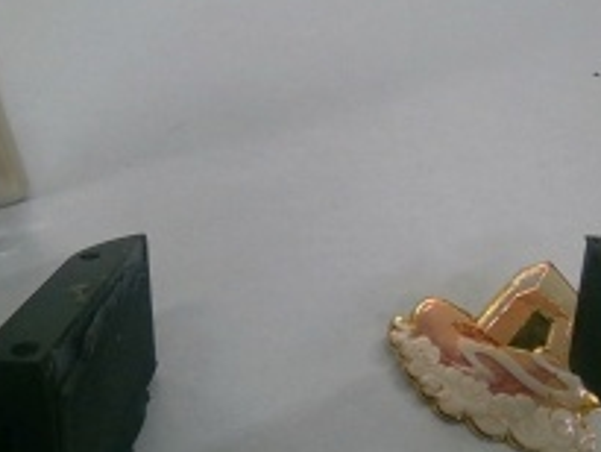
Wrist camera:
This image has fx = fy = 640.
Tell me which of pixel <121, 333> and pixel <338, 280> is more distant from the lens. Pixel <338, 280>
does pixel <558, 198> sit closer to the lens than the small gold pin at <491, 356> does No
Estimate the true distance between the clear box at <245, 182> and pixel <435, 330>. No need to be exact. The camera can't see the clear box from here.
Identify whichever of pixel <570, 54> and pixel <485, 441> lies farther from the camera. Pixel <570, 54>
